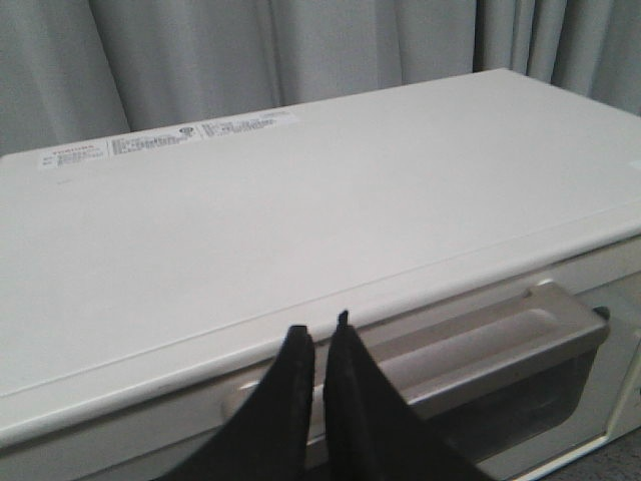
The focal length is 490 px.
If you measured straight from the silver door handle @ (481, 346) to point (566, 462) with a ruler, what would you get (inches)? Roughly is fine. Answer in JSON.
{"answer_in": 7}
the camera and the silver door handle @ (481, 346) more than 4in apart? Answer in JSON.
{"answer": true}
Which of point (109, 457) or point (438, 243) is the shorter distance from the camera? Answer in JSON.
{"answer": "point (109, 457)"}
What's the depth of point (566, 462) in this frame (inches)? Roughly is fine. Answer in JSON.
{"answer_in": 11}
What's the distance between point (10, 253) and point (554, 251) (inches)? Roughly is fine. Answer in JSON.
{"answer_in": 8}
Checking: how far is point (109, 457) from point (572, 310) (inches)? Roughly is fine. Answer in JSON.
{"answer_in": 6}
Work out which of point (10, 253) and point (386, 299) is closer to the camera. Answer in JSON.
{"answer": "point (386, 299)"}
